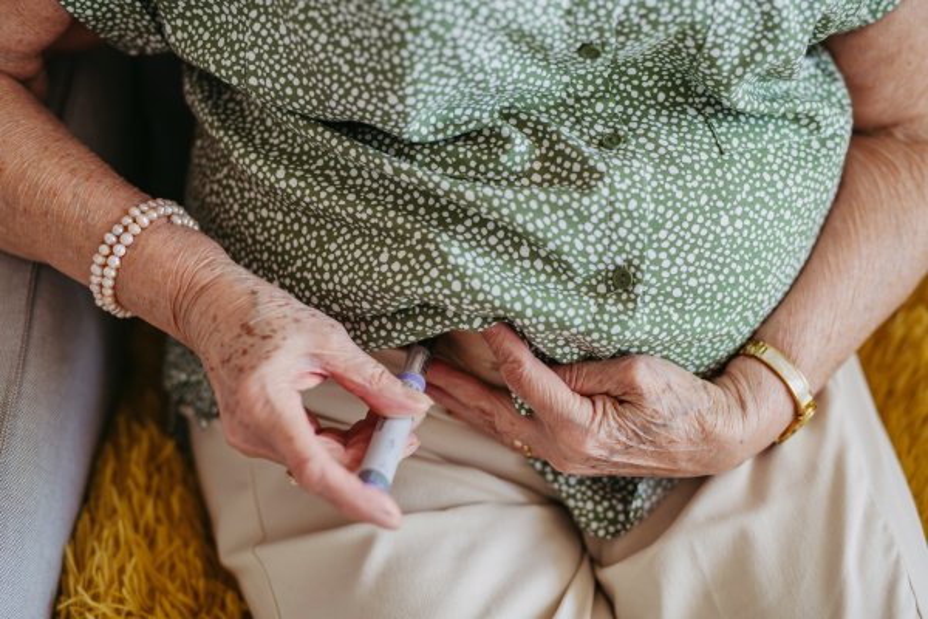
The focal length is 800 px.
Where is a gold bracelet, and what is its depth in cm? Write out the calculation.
Position in the image: (788, 379)
Endpoints: (752, 339), (808, 420)
Apparent size = √((808 − 752)² + (420 − 339)²) = 98 px
Physical size ≈ 5.2 cm
Distance = focal length × physical size / apparent size = 800 × 5.2 / 98 = 42.4 cm
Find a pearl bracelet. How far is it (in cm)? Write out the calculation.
Position in the image: (121, 246)
Endpoints: (93, 296), (164, 200)
Apparent size = √((164 − 93)² + (296 − 200)²) = 119 px
Physical size ≈ 5.8 cm
Distance = focal length × physical size / apparent size = 800 × 5.8 / 119 = 39.0 cm
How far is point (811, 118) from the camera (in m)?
0.405
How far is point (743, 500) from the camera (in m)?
0.422
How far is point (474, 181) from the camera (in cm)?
36.7
